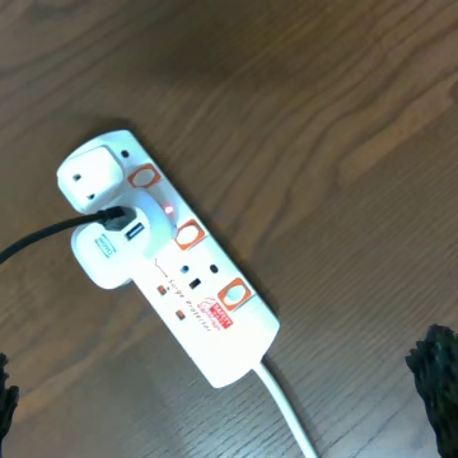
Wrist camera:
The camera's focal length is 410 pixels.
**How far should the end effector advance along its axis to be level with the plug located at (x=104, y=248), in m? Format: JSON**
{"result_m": 0.173}

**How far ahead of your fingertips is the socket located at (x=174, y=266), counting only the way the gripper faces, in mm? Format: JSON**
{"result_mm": 190}

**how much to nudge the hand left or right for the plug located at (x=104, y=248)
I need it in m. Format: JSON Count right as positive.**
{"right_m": -0.062}

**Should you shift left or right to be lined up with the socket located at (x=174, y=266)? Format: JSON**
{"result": "left"}

